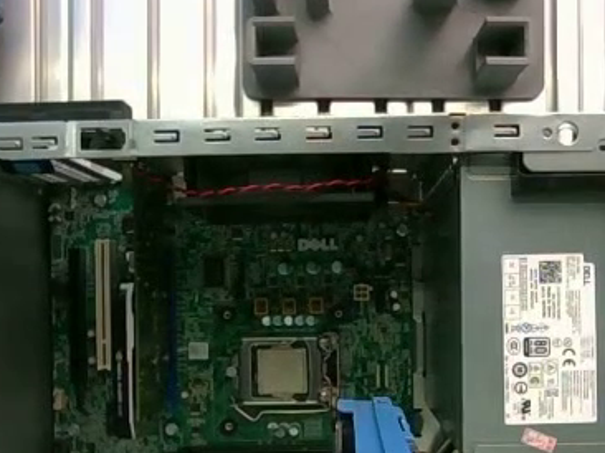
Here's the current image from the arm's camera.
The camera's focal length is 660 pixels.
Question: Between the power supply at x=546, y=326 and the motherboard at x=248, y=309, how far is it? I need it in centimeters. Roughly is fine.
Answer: Approx. 21 centimeters

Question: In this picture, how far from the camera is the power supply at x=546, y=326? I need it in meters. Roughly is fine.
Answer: Approx. 0.29 meters

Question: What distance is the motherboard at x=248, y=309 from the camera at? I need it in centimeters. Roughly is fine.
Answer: Approx. 44 centimeters

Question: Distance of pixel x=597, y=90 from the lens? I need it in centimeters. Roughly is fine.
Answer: Approx. 45 centimeters

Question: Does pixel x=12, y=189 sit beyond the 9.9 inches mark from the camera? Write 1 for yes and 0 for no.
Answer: 1

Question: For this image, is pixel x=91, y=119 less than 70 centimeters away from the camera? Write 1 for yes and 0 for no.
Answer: 1

